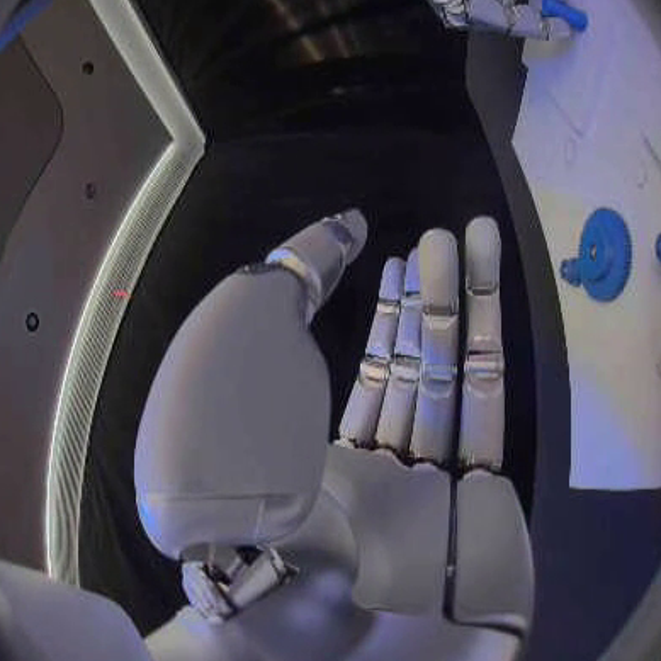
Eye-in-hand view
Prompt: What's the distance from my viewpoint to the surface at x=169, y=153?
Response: 107.2cm

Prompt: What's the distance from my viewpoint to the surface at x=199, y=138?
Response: 118.1cm

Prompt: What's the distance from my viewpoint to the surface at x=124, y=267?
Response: 91.0cm

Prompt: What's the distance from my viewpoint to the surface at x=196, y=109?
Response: 105.9cm

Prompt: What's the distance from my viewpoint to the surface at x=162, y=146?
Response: 103.8cm

